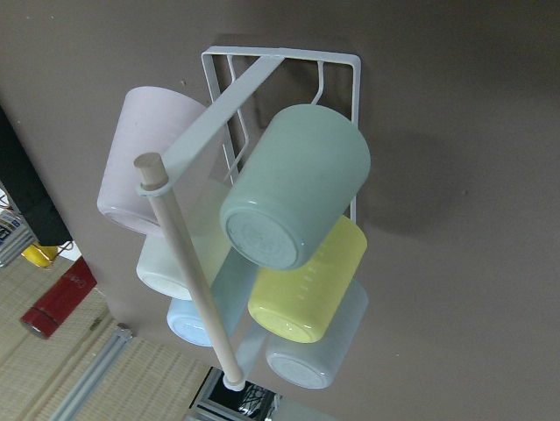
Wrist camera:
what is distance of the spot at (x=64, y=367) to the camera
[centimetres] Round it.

125 cm.

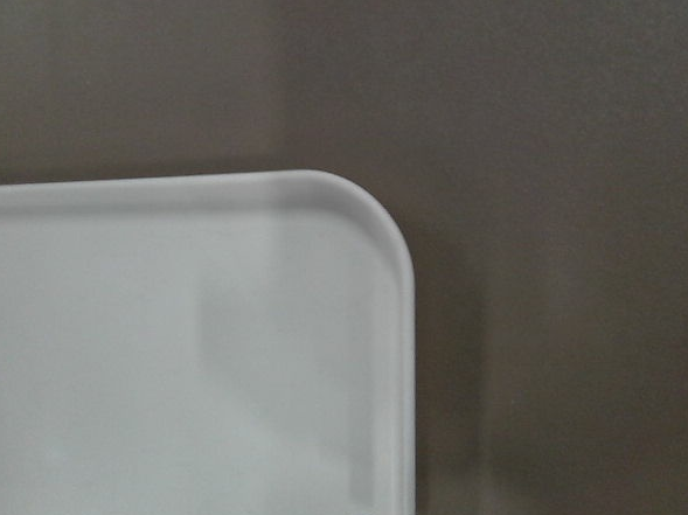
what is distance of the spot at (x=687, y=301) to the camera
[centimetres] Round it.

15 cm.

